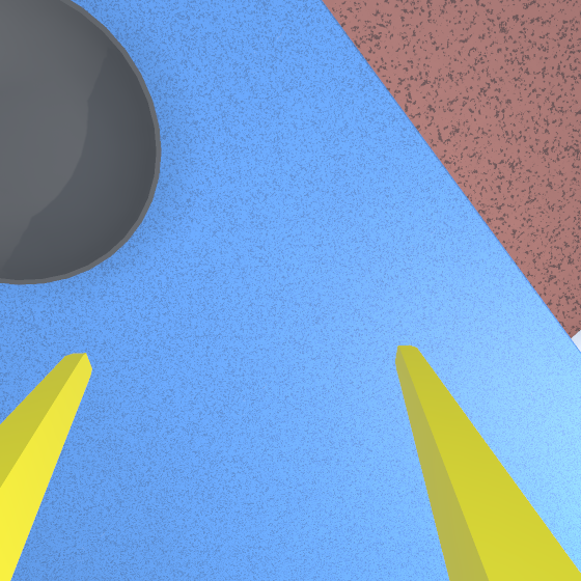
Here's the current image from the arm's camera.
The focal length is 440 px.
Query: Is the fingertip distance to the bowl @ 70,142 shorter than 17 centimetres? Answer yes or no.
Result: no
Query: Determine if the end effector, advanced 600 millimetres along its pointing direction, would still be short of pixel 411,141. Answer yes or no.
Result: no
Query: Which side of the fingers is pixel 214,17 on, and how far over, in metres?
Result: left by 0.034 metres
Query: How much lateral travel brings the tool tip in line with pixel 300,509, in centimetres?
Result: right by 2.2 centimetres
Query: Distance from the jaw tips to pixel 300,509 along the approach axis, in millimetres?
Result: about 129 millimetres
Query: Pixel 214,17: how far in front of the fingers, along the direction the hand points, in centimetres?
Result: about 27.0 centimetres
